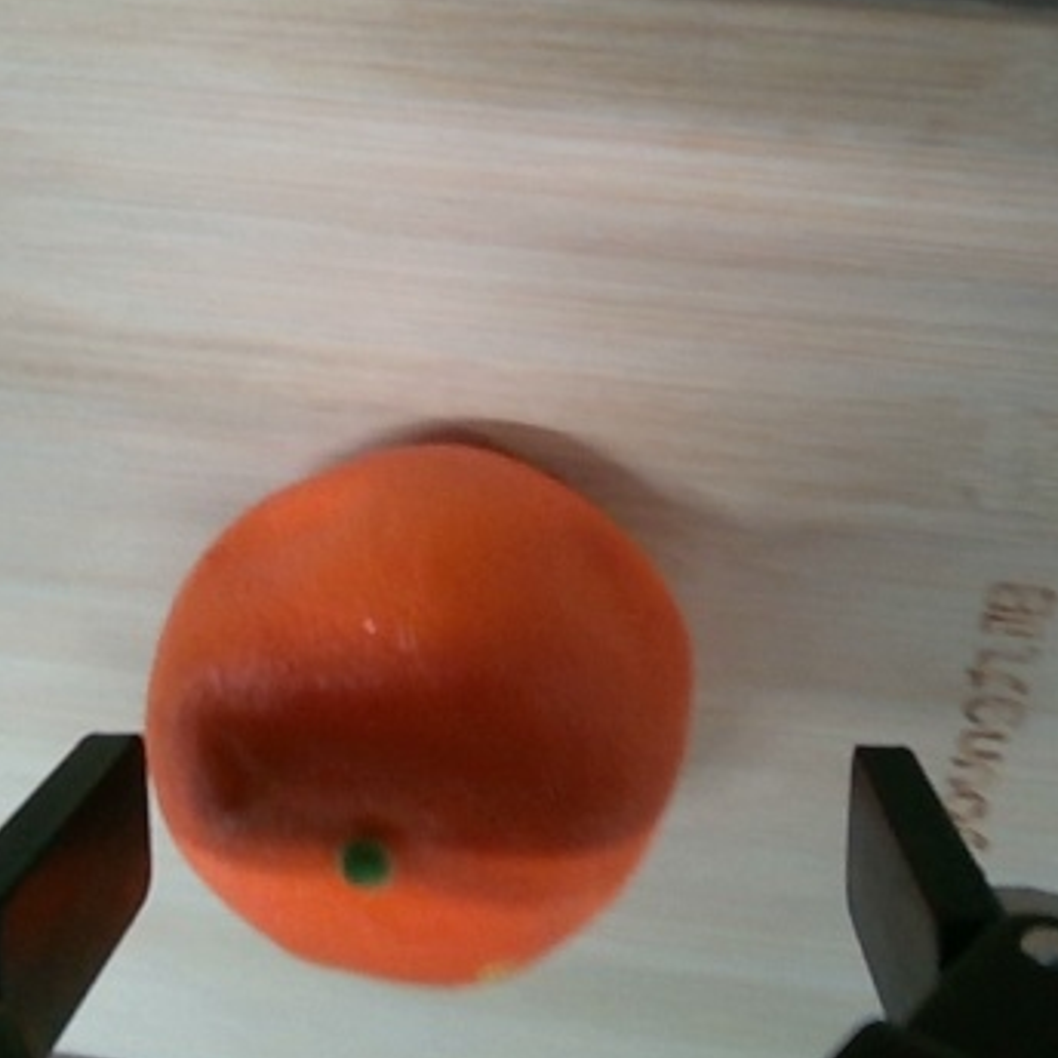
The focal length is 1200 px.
(1) Robot gripper fingers open to 5.8 centimetres: is the orange seen at (416, 705) too wide to fit between them?
[A] No
[B] Yes
Solution: B
(2) To be placed on the orange seen at (416, 705), does the board seen at (505, 219) have to go down or up in the frame?
[A] up
[B] down
Solution: B
